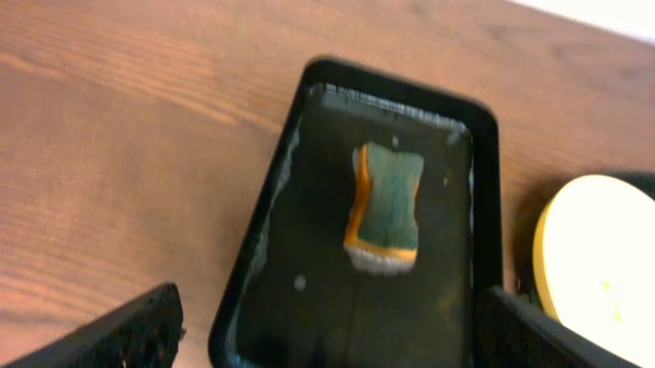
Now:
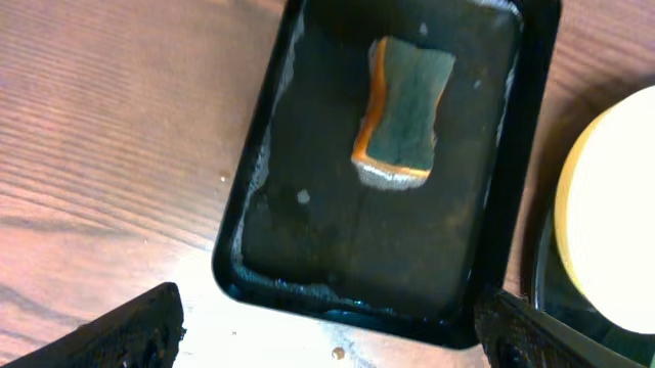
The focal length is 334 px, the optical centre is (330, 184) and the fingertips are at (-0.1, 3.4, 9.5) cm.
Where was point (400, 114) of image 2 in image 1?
[384, 202]
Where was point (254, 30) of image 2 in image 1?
[257, 143]
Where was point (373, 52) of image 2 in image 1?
[355, 157]
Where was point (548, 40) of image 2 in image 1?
[493, 147]
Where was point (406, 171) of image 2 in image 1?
[395, 252]
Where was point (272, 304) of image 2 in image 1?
out of view
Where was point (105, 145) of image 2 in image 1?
[112, 236]
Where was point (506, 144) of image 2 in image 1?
[479, 229]
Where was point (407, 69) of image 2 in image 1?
[386, 167]
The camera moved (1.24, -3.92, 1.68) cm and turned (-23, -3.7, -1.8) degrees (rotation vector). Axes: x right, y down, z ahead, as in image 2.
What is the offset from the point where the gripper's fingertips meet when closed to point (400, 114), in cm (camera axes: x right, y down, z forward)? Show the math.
In image 1: (384, 202)
Lens distortion: small
Without the rotation = (384, 202) rotated by (23, 3.7, 1.8) degrees = (412, 65)
Disparity in y = 65 - 114 = -49 px
Pixels from centre = 65 - 184 = -119 px
Depth = (focal length · move down - pixels from centre · move ahead) / disparity = (334 · (-3.92) - (-119) · 1.68) / (-49) = (-1309.28 - (-199.92)) / (-49) = -1109.36 / (-49) = 22.6 cm
Right of the camera = (x - centre x) · depth / focal length = (400 - 330) · 22.6 / 334 = 4.7 cm
Down from the camera = (y - centre y) · depth / focal length = (114 - 184) · 22.6 / 334 = -4.7 cm
From the fingertips = (right, down, depth) - fingertips = (4.7, -4.7, 22.6) - (-0.1, 3.4, 9.5) = (4.8, -8.1, 13.1) cm
Would the fingertips close on that exact spot? no
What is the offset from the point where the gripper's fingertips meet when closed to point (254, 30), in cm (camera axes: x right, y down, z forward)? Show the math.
In image 1: (257, 143)
Lens distortion: small
Without the rotation = (257, 143) rotated by (23, 3.7, 1.8) degrees = (274, -10)
Disparity in y = -10 - 30 = -40 px
Pixels from centre = -10 - 184 = -194 px
Depth = (focal length · move down - pixels from centre · move ahead) / disparity = (334 · (-3.92) - (-194) · 1.68) / (-40) = (-1309.28 - (-325.92)) / (-40) = -983.36 / (-40) = 24.6 cm
Right of the camera ≈ -5.6 cm
Down from the camera ≈ -11.5 cm
From the fingertips = (right, down, depth) - fingertips = (-5.6, -11.5, 24.6) - (-0.1, 3.4, 9.5) = (-5.5, -14.9, 15.1) cm
Would the fingertips close on that exact spot? no
